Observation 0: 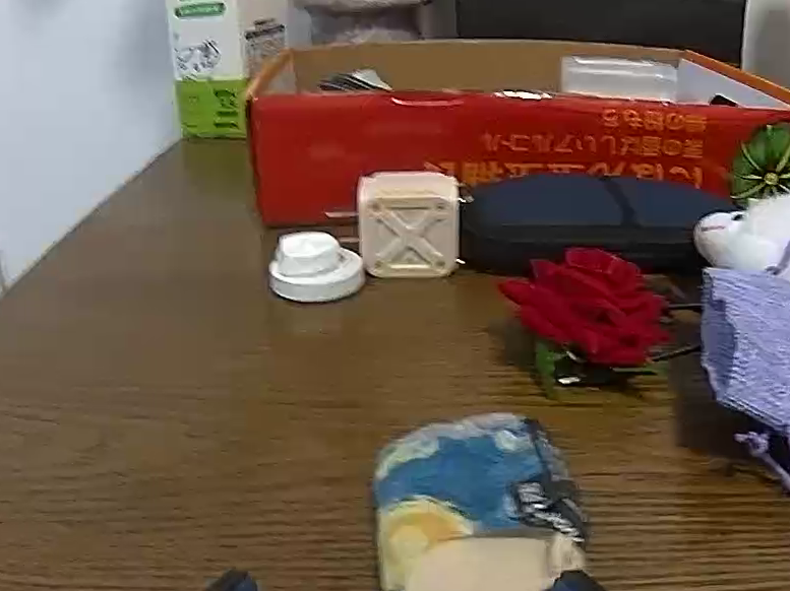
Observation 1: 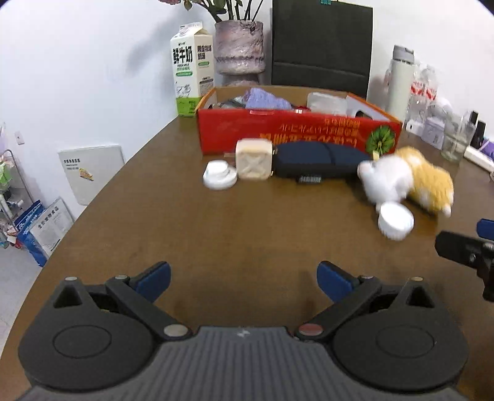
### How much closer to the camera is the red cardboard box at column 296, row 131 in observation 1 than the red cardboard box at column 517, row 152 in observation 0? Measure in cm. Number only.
6.0

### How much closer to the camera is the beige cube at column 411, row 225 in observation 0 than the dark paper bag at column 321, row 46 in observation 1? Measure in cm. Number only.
12.1

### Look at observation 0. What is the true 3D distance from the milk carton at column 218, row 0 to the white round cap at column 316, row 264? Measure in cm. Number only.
33.0

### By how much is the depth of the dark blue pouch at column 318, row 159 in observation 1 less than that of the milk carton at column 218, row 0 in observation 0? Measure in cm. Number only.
24.0

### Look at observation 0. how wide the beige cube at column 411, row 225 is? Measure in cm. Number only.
4.4

